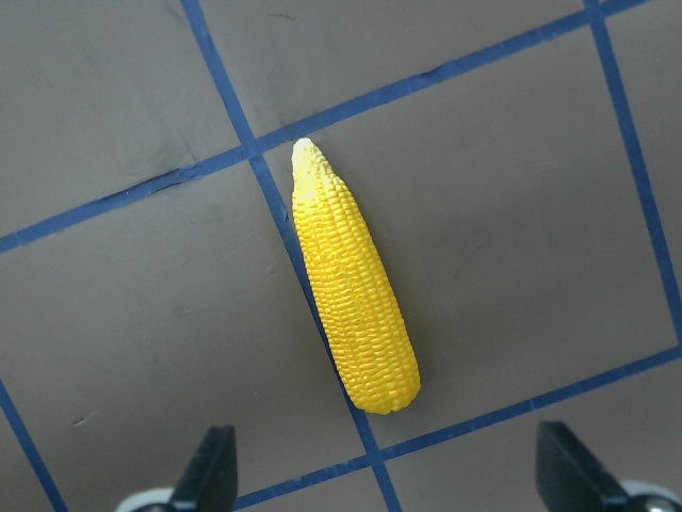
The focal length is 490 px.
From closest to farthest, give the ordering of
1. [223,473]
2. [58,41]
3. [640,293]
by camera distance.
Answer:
[223,473] < [58,41] < [640,293]

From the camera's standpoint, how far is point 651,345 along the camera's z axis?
1.158 ft

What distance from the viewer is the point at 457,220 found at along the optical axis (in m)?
0.339

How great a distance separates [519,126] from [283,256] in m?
0.182

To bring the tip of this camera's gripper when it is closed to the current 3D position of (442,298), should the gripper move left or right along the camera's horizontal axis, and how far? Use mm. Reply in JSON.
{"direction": "right", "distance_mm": 57}

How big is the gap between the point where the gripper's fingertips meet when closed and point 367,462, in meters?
0.228

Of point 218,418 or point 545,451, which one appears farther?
point 218,418

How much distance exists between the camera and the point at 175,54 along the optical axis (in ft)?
1.054

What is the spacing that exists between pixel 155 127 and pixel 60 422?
0.228 m

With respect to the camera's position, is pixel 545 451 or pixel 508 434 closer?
pixel 545 451

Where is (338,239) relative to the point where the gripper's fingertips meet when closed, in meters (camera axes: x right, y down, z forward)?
(-0.016, -0.068, 0.139)

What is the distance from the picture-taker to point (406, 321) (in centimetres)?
35.1

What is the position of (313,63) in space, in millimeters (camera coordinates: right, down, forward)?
(-21, -125, 322)

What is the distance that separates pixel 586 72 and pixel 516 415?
0.798 ft

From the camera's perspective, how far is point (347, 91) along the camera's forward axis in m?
0.325

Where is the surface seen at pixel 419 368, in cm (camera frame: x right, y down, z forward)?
(5.3, 8.2, 35.6)

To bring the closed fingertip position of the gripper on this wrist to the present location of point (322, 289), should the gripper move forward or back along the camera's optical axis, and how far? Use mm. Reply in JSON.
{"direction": "forward", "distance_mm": 147}

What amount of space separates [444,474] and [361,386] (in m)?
0.118

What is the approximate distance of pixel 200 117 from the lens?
32.8 cm

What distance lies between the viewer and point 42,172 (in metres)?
0.333

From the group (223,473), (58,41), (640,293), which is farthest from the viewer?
(640,293)

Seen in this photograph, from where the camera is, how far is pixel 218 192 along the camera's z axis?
0.336m

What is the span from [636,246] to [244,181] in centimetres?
27.4

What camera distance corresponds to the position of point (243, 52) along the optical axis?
1.054ft

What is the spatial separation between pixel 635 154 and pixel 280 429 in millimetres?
314

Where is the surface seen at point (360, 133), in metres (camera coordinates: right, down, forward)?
(0.010, -0.081, 0.330)

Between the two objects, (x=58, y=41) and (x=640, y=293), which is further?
(x=640, y=293)
